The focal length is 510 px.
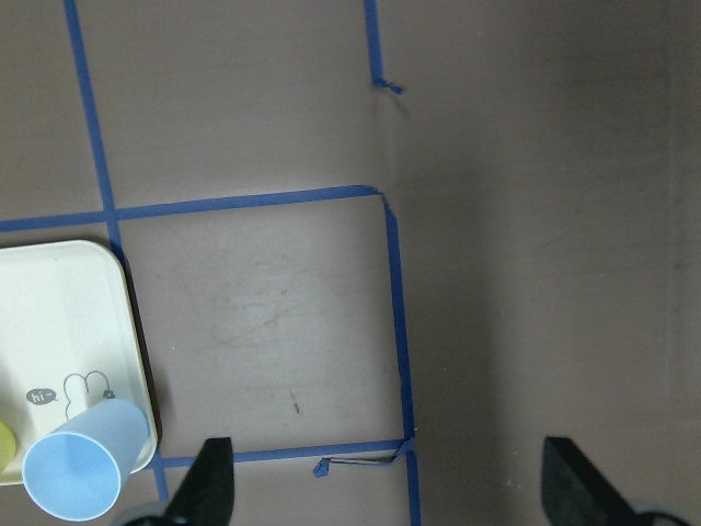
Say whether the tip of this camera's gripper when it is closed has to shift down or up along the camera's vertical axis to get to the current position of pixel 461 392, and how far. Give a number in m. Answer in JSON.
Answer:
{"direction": "down", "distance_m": 0.059}

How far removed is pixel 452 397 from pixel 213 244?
0.256 metres

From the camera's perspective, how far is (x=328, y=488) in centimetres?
48.5

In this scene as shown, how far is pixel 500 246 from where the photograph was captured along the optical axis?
0.439 meters

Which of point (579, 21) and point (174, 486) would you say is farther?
point (174, 486)

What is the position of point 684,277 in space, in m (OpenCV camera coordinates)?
(0.289, 0.011, 0.443)

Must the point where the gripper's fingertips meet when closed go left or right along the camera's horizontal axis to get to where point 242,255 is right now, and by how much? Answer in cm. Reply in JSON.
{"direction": "left", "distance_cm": 10.9}

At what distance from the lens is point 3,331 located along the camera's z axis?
456mm

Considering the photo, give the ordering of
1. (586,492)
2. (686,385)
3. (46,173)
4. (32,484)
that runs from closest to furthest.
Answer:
(586,492) < (32,484) < (46,173) < (686,385)

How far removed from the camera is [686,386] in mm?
462

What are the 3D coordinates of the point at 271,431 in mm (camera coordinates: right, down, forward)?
(-77, 155, 475)

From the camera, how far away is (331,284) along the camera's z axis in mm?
447

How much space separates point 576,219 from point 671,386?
0.598ft

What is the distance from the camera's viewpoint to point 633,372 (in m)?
0.460

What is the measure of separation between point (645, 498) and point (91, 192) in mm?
581

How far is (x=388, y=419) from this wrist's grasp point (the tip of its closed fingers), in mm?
323

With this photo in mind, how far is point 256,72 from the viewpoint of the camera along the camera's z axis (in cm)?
41.4

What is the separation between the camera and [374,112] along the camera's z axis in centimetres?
41.9

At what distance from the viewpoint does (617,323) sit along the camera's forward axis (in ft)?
1.481

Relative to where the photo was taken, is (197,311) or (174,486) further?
(174,486)

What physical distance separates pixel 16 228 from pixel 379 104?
0.330 metres

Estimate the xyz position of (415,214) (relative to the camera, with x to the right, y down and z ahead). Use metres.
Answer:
(0.053, -0.044, 0.434)

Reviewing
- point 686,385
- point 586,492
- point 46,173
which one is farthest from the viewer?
point 686,385

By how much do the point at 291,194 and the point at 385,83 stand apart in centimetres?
11.9

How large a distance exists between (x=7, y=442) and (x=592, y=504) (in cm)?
52.0

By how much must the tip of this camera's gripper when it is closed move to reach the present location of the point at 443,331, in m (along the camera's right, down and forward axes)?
(0.068, 0.002, 0.294)

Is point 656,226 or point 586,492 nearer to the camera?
point 586,492
